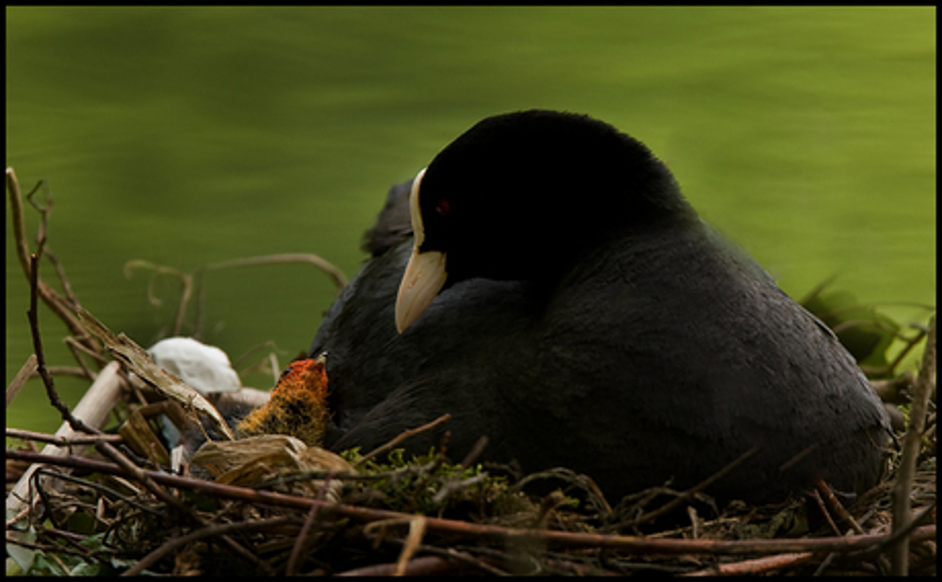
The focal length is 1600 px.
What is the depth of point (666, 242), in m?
0.651
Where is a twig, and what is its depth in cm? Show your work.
Location: (912, 453)
Opposite edges: (893, 574), (932, 316)
Span in pixels = √((932 - 893)² + (574 - 316)²) = 261 px
Physical span ≈ 9.0 cm
Distance = focal length × physical span / span in pixels = 1600 × 9.0 / 261 = 55.2 cm
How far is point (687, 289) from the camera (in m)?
0.631
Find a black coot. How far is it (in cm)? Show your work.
Location: (586, 324)
Opposite edges: (369, 246), (885, 427)
Span in pixels = √((885 - 369)² + (427 - 246)²) = 547 px
Physical span ≈ 22.1 cm
Distance = focal length × physical span / span in pixels = 1600 × 22.1 / 547 = 64.6 cm
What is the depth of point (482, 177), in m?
0.685
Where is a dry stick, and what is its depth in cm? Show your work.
Location: (498, 531)
Opposite edges: (15, 458), (932, 531)
Span in pixels = √((932 - 15)² + (531 - 458)²) = 920 px
Physical span ≈ 31.4 cm
Distance = focal length × physical span / span in pixels = 1600 × 31.4 / 920 = 54.6 cm
